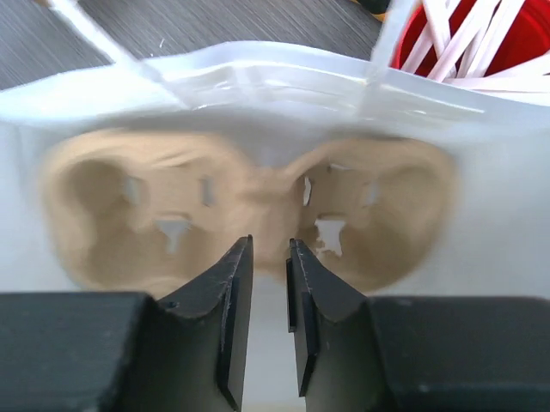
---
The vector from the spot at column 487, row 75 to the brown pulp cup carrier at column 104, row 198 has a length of 277 mm.
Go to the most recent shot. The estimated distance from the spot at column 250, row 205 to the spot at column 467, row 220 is 103 mm.
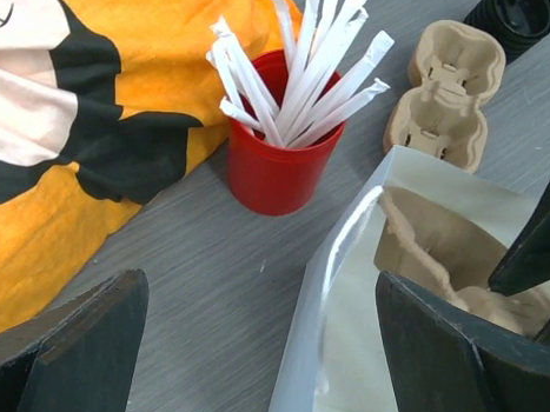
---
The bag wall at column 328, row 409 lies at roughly 455 mm from the camera.
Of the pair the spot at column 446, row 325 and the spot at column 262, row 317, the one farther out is the spot at column 262, row 317.
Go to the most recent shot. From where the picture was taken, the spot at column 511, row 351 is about 80 mm away.
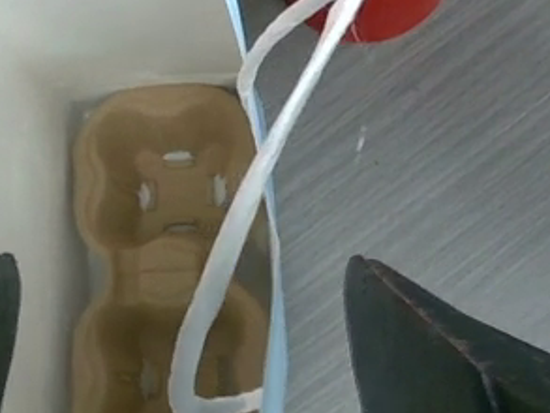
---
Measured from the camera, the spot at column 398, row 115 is 446 mm away.
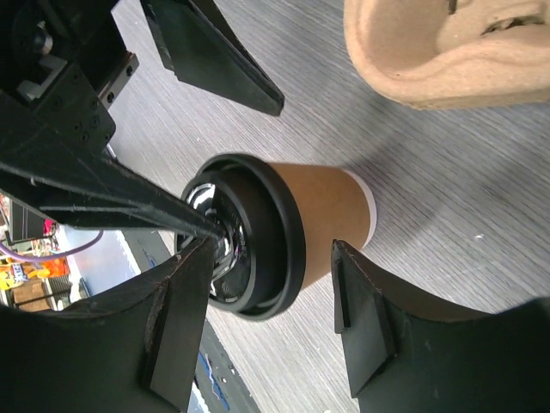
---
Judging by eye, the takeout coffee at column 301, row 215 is 152 mm from the camera.
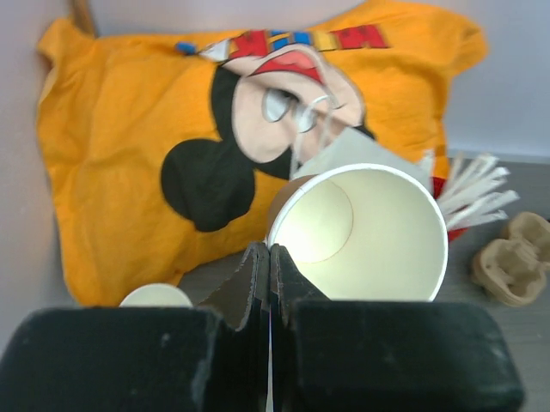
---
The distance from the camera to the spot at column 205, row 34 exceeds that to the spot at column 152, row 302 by 135 mm.
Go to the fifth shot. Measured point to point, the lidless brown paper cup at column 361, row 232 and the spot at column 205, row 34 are 467 mm apart.
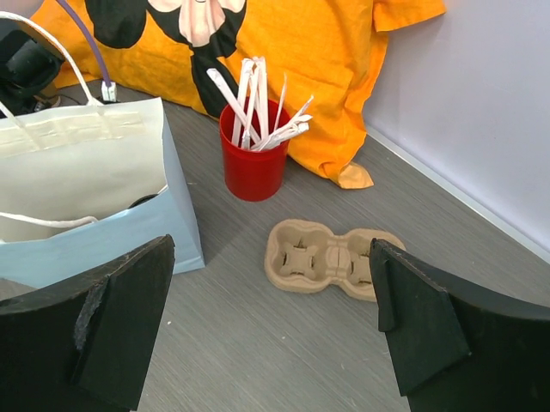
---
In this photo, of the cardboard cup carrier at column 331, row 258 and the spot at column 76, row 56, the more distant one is the spot at column 76, row 56.
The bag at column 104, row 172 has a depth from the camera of 440 mm.
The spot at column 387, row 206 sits 620 mm from the camera.
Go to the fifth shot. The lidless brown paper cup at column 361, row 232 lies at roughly 212 mm from the camera.
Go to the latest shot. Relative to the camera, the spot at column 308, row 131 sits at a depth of 583 mm.
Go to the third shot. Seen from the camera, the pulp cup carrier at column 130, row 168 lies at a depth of 438 mm.
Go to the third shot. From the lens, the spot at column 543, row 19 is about 447 mm away.
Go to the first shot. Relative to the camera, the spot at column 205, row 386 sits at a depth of 63 mm.
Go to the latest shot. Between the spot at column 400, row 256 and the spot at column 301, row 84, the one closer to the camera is the spot at column 400, row 256.
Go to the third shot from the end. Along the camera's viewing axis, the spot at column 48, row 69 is 137 mm out.
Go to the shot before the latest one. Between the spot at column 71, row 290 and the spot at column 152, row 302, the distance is 155 mm.
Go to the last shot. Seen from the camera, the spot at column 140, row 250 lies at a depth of 121 mm.
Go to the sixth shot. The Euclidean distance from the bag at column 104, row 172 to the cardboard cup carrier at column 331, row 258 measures 336 mm.
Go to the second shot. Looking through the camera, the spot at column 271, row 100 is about 448 mm away.
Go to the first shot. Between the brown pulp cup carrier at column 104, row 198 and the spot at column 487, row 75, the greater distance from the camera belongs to the spot at column 487, row 75.
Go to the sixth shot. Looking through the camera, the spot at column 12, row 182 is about 400 mm away.
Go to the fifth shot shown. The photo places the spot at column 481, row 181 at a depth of 509 mm.
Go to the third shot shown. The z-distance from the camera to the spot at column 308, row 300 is 437 mm.
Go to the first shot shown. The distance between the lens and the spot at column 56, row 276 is 154 mm.
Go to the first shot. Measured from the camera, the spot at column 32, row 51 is 394 mm away.
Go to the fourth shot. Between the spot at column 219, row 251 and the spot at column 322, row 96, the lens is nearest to the spot at column 219, row 251.
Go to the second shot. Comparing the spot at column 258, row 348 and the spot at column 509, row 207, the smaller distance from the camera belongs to the spot at column 509, row 207.
